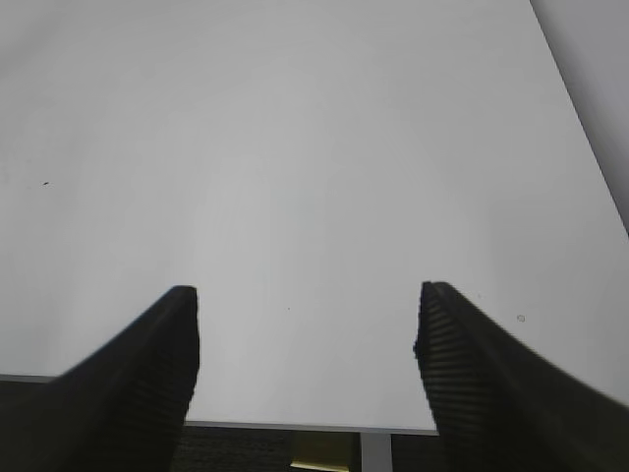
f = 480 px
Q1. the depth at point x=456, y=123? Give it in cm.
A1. About 44.1 centimetres

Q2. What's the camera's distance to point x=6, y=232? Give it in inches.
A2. About 13.9 inches

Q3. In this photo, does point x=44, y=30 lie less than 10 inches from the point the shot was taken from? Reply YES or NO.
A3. NO

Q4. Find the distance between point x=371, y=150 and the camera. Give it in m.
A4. About 0.419 metres

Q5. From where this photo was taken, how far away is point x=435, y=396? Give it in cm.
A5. About 10.9 centimetres

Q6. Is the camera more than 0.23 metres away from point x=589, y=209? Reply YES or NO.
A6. YES

